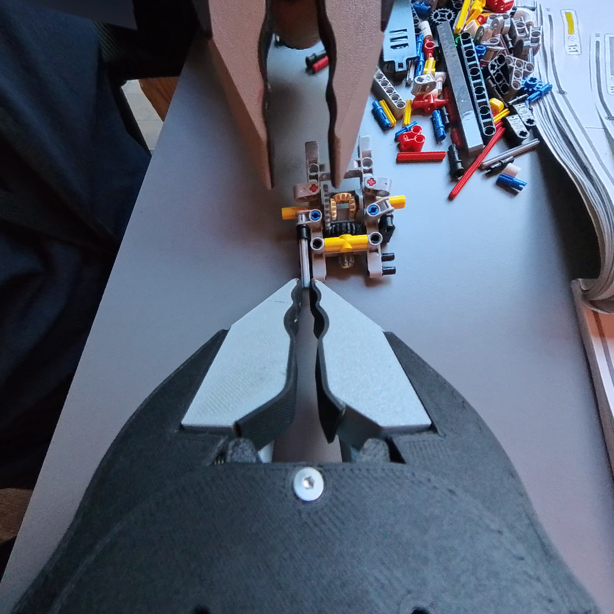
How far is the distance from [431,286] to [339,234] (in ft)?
0.20

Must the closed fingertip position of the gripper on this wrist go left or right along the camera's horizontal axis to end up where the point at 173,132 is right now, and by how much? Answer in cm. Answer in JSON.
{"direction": "left", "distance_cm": 10.8}

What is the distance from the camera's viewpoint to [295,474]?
51 millimetres

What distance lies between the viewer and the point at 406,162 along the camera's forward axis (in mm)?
178

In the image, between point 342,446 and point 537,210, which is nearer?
point 342,446

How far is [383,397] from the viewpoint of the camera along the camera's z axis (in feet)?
0.23

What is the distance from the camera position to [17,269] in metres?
0.15

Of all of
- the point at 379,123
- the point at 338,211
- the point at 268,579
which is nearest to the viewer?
the point at 268,579

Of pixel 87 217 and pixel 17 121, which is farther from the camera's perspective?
pixel 87 217

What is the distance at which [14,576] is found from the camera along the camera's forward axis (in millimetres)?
133

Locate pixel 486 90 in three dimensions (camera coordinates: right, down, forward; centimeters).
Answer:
(11.8, -14.2, 17.0)

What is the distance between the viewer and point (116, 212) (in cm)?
19.9

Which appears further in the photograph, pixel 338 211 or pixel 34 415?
pixel 34 415

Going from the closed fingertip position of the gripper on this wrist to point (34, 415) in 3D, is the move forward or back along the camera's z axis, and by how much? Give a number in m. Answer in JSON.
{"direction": "forward", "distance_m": 0.039}

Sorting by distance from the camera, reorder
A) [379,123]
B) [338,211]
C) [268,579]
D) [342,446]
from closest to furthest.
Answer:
1. [268,579]
2. [342,446]
3. [338,211]
4. [379,123]

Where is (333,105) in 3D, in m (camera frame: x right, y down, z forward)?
(0.013, -0.099, 0.127)

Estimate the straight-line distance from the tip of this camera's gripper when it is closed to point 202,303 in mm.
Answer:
69

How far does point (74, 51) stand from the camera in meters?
0.17

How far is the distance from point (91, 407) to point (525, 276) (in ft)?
0.87

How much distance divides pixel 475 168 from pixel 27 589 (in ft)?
1.13

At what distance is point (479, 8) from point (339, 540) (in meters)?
0.32

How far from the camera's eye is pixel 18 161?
13.8 centimetres

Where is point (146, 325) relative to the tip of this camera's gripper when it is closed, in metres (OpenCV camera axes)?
(-0.103, 0.026, 0.012)

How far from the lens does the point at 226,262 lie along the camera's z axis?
172 mm

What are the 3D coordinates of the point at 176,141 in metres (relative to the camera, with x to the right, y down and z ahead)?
(-0.105, -0.132, 0.206)

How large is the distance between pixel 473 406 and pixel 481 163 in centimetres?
15.2

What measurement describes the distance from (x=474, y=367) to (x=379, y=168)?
14.1cm
